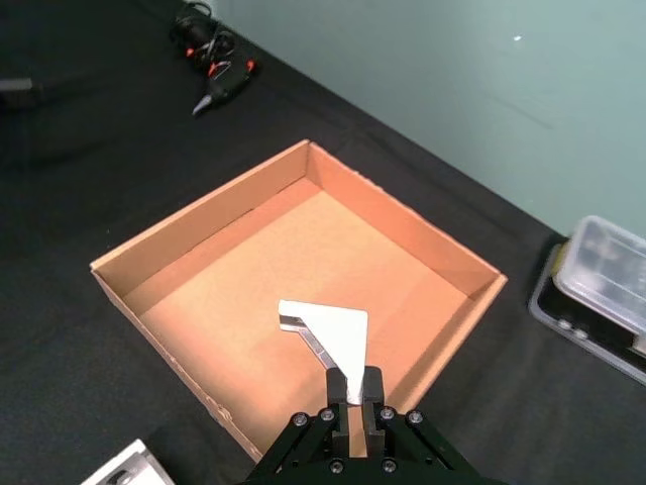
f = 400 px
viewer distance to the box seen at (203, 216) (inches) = 11.8
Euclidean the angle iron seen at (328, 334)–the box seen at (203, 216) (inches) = 7.1
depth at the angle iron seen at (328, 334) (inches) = 6.2
